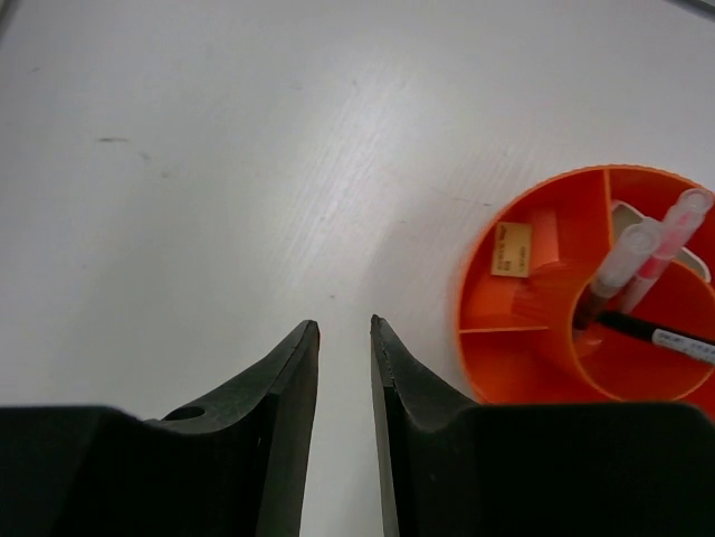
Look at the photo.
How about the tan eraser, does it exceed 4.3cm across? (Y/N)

N

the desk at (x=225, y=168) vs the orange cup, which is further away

the desk

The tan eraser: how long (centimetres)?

3.1cm

